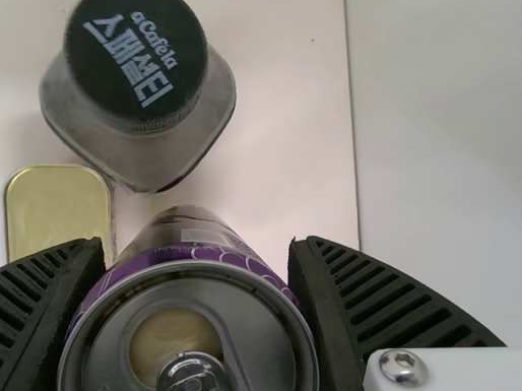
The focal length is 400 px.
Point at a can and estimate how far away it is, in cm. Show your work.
Position in the image: (188, 368)
Edge pixels: (68, 336), (311, 336)
Size in the image = 311 − 68 = 243 px
Physical size ≈ 5.0 cm
Depth = focal length × physical size / size in the image = 400 × 5.0 / 243 = 8.2 cm
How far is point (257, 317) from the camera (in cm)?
8.6
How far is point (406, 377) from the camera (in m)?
0.062
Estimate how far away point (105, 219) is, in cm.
21.8
